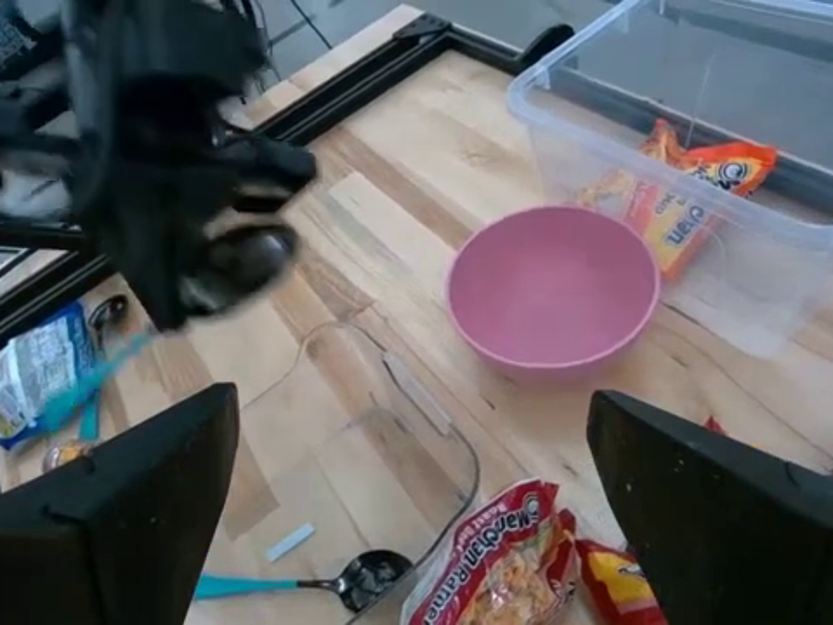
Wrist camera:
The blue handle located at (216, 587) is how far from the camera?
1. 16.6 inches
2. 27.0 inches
1
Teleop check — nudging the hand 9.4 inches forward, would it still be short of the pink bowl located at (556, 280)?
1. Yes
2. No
1
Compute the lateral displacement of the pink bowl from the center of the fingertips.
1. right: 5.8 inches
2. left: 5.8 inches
1
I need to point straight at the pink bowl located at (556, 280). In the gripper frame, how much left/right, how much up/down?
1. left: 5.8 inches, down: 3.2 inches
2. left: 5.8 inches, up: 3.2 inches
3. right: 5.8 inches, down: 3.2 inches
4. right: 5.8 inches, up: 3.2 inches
3
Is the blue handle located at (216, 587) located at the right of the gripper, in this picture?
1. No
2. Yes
1
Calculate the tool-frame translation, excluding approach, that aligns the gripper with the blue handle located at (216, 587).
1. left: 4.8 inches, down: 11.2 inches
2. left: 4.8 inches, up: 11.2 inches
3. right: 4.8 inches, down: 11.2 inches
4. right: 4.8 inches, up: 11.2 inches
1
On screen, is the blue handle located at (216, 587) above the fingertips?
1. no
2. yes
1
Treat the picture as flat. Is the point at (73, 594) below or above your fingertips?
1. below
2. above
1
